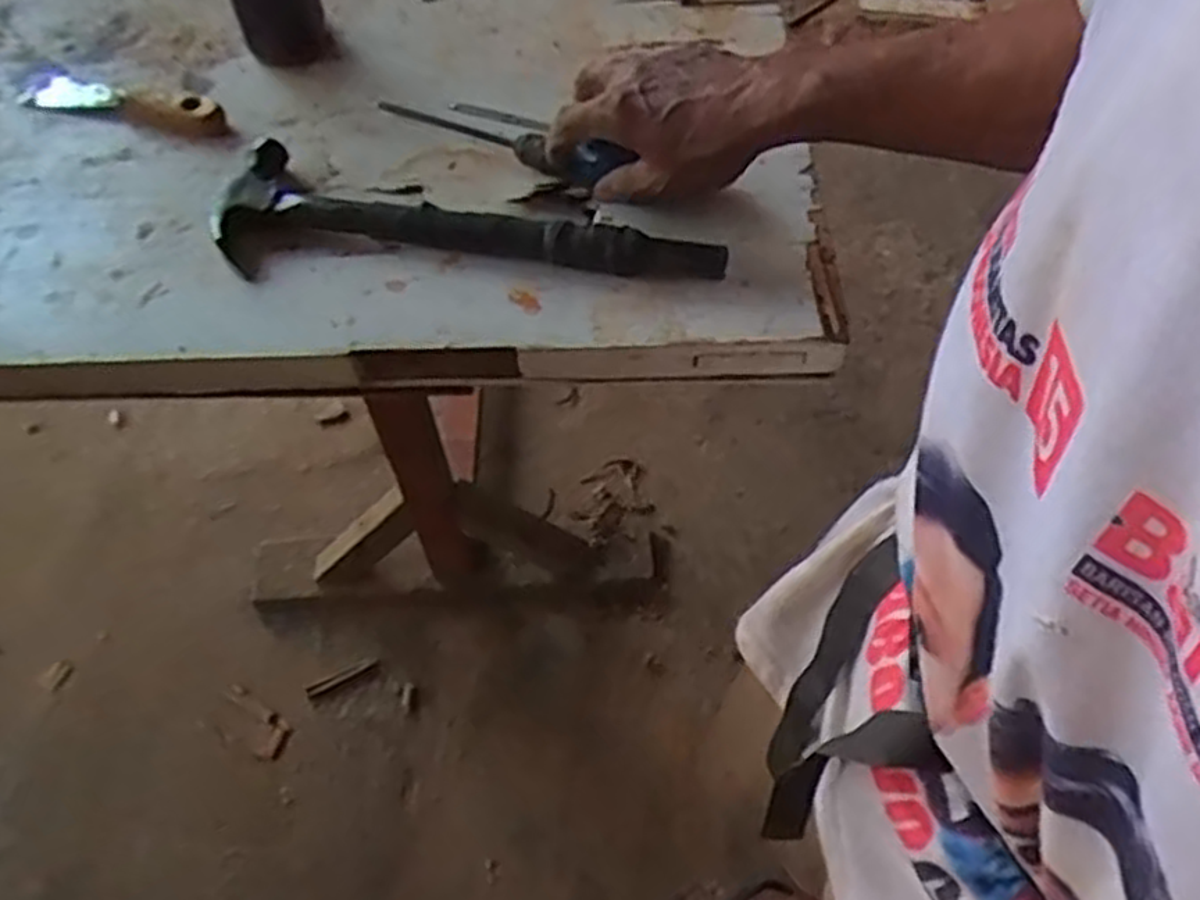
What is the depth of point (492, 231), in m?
0.594
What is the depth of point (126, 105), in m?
0.701
